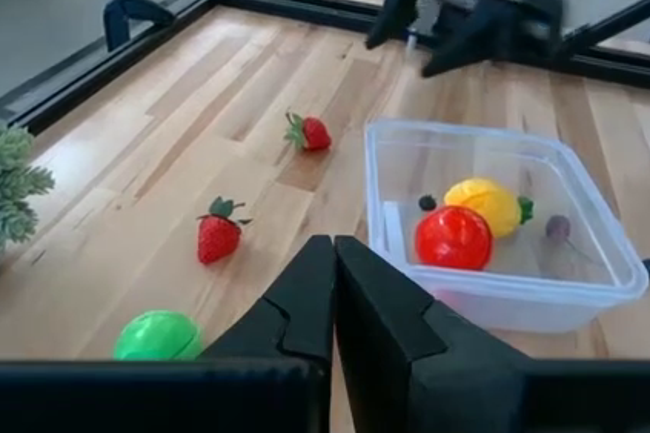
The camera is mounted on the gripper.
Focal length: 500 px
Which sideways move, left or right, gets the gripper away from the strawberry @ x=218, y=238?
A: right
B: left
A
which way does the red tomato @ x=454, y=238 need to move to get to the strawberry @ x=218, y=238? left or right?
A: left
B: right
A
